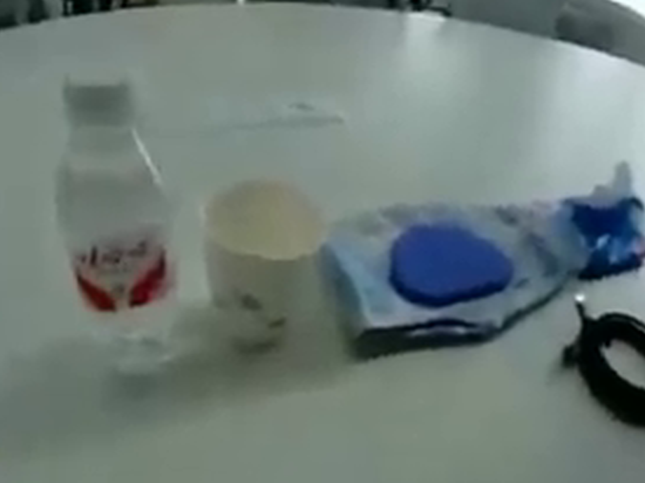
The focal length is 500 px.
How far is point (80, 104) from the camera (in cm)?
17.2
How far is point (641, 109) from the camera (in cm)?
73.4
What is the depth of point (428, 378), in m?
0.307
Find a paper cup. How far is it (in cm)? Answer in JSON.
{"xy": [266, 230], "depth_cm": 27.6}
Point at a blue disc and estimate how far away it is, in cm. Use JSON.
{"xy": [442, 263], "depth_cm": 36.0}
